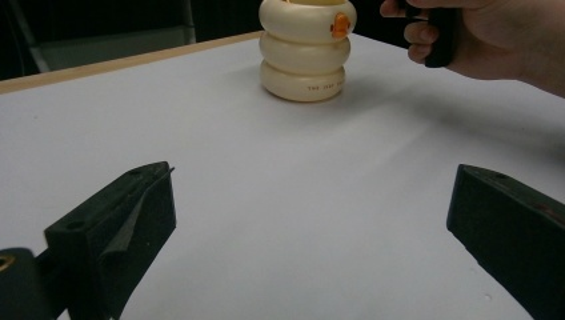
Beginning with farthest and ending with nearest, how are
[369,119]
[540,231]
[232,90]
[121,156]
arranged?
[232,90]
[369,119]
[121,156]
[540,231]

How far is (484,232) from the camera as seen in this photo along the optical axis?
7.9cm

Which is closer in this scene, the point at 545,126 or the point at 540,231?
the point at 540,231

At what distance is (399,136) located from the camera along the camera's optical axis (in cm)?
28.7

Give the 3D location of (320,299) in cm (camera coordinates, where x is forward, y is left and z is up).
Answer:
(15.6, -2.0, -7.5)

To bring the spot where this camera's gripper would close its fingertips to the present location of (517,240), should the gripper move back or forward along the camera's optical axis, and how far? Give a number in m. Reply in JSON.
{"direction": "back", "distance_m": 0.044}

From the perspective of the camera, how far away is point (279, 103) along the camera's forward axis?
0.328m

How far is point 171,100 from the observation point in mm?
321

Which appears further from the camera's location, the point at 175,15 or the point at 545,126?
the point at 175,15

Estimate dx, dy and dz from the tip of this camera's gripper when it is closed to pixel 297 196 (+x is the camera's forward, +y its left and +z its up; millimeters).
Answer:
(103, -2, -20)

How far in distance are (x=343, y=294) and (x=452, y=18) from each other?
262mm

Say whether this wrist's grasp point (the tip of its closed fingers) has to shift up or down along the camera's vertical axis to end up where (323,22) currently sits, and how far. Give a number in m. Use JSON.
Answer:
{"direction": "up", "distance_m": 0.137}

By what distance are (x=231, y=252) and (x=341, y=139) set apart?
6.09 inches

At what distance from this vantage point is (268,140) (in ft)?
0.885

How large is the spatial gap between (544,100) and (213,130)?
418 millimetres

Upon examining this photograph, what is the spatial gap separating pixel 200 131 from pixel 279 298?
17.5 centimetres

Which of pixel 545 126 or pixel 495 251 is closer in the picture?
pixel 495 251

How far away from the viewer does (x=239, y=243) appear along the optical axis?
0.595 feet

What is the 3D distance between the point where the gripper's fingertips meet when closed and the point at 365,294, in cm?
8.9

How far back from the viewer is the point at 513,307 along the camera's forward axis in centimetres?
15.8

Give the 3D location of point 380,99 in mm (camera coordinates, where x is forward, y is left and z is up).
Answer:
(350, -118, 74)

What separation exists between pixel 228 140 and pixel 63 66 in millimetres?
1577

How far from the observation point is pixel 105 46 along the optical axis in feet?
4.933

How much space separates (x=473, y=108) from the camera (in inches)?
13.58

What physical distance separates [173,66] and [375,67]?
290mm

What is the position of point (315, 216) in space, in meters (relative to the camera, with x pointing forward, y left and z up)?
(0.202, -0.022, -0.039)

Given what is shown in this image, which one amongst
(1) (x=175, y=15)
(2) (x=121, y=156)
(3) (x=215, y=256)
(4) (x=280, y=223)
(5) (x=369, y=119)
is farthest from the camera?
(1) (x=175, y=15)
